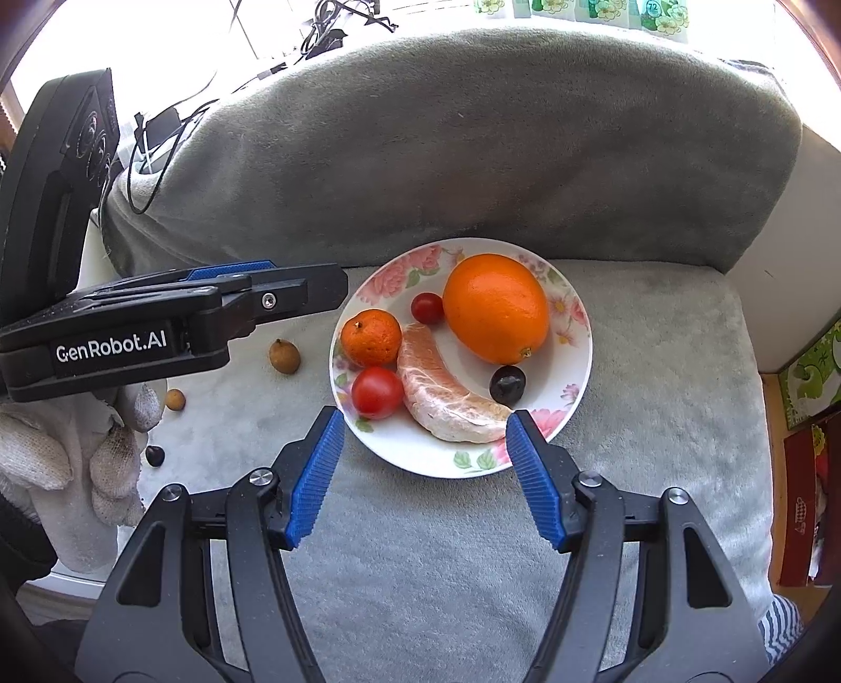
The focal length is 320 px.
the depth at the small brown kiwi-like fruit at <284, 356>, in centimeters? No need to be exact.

25

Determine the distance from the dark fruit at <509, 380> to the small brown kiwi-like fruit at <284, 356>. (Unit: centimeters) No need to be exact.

18

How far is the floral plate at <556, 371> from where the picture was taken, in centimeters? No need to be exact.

19

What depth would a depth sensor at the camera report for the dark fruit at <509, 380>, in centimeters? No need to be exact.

19

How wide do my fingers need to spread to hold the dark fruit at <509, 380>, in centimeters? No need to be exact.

2

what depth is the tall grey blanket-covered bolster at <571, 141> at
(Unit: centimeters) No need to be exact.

16

